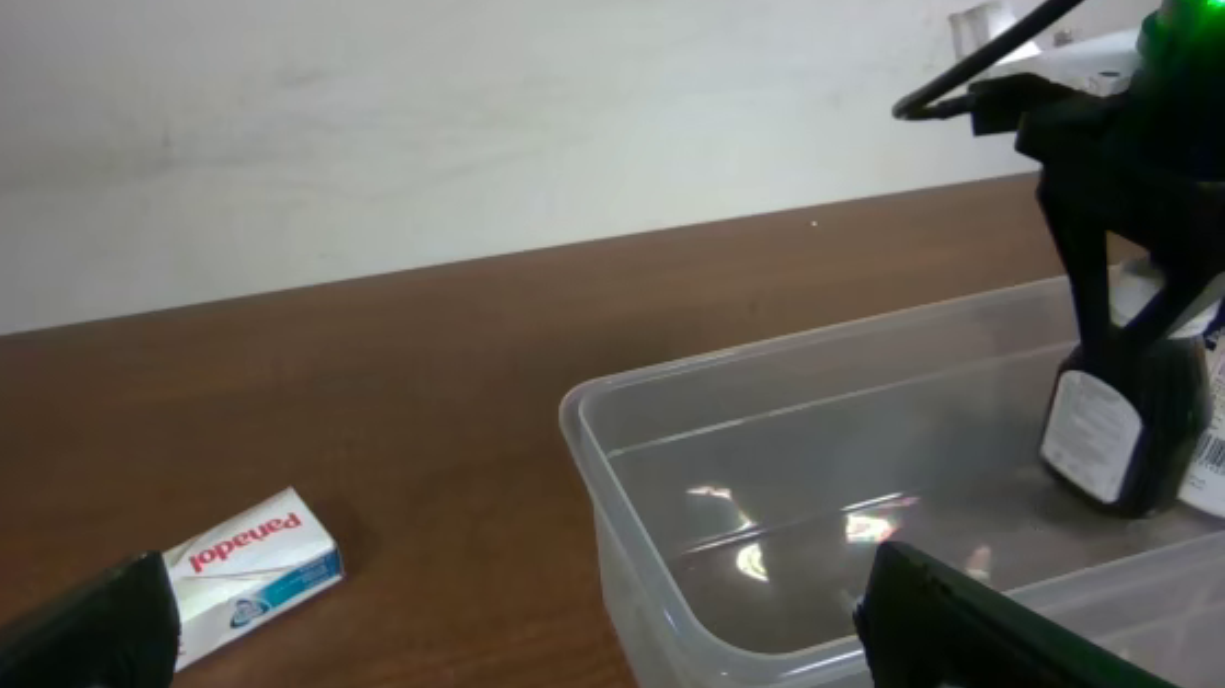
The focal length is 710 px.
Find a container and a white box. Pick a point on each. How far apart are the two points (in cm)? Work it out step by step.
Container: pixel (774, 452), depth ≈ 29.9 cm
White box: pixel (264, 562), depth ≈ 29.9 cm
Offset across the image ≈ 22.0 cm
Depth offset = 29.9 - 29.9 = 0.0 cm
Total distance = sqrt(offset across the image^2 + depth offset^2) = sqrt(22.0^2 + 0.0^2) = 22.0 cm
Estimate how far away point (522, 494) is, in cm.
36.2
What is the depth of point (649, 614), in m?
0.183
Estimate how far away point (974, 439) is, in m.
0.325
